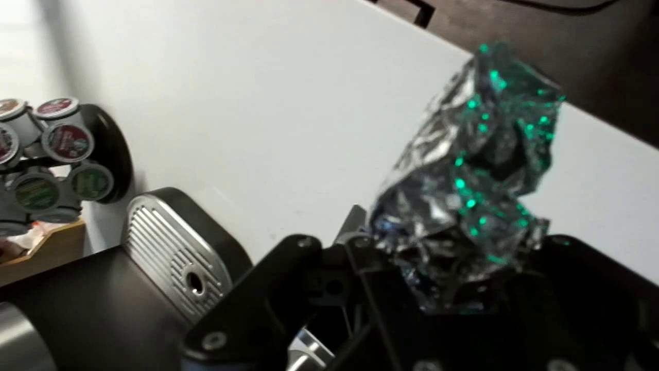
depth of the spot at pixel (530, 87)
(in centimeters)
around 9.7 cm
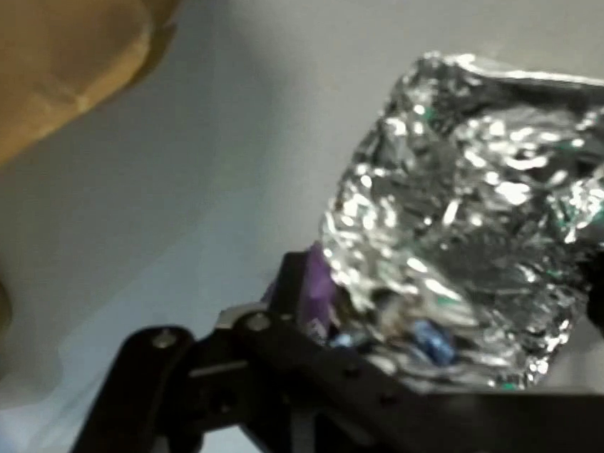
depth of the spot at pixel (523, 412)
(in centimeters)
around 8.8 cm
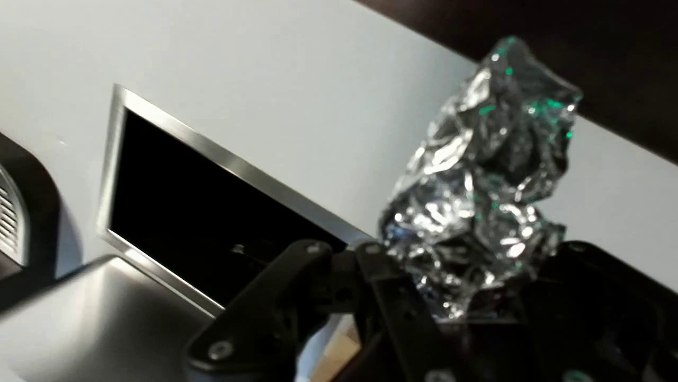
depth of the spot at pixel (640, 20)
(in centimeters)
around 22.0 cm
